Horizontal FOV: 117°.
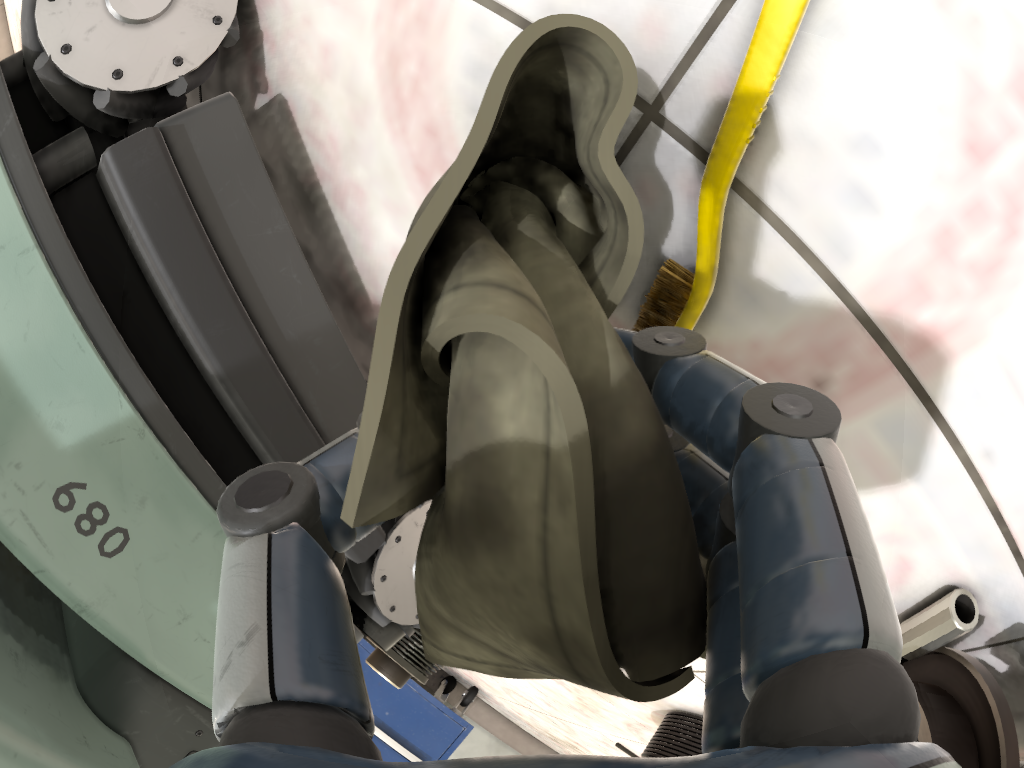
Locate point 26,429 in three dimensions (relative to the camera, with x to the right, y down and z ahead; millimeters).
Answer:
(-209, 20, 143)

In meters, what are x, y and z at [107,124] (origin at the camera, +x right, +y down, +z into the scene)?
(-0.214, -0.137, 0.178)

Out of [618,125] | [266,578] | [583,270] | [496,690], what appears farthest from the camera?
[496,690]

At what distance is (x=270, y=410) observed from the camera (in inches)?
9.47

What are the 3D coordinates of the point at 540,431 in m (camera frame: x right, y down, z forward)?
(0.004, 0.007, 0.078)

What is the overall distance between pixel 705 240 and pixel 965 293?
0.08 meters

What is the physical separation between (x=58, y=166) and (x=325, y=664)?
0.26 meters

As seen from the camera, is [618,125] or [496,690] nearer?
[618,125]

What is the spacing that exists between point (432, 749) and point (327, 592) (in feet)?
5.59

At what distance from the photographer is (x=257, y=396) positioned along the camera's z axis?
23.3cm

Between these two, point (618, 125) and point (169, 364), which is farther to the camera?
point (169, 364)

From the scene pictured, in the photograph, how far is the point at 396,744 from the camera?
125.0 cm

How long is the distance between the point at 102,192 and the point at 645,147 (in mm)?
255

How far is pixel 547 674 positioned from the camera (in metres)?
0.10

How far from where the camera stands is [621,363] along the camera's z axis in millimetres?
85

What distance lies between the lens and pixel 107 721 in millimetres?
175

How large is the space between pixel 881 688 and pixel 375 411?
0.07 meters

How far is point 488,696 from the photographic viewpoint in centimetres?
155.0

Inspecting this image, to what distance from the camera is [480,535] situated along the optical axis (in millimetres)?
83

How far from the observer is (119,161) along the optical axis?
15.5 centimetres

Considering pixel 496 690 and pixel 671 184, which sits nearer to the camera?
pixel 671 184

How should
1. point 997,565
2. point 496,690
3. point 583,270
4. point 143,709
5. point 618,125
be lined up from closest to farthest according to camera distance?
point 618,125 → point 583,270 → point 997,565 → point 143,709 → point 496,690

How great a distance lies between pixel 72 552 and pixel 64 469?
0.137 feet
